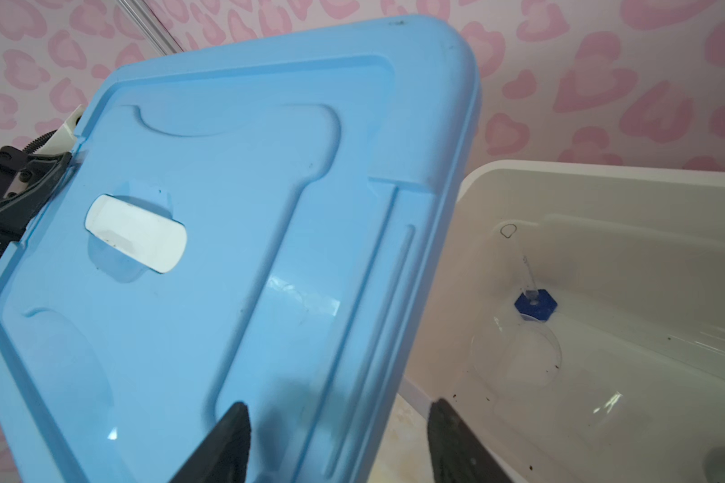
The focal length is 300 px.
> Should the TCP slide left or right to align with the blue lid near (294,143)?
Left.
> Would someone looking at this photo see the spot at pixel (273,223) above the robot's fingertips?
Yes.
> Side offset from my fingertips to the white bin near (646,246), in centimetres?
26.3 cm right.
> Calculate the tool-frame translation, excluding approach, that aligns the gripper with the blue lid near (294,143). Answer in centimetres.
1.5 cm left and 6.6 cm up.
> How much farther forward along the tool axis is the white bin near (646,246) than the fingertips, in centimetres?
Approx. 16.1 cm.
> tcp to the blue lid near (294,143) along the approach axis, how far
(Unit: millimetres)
Approx. 71 mm.
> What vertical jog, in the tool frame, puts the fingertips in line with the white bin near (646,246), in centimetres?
2.8 cm down.
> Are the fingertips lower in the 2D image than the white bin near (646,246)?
Yes.
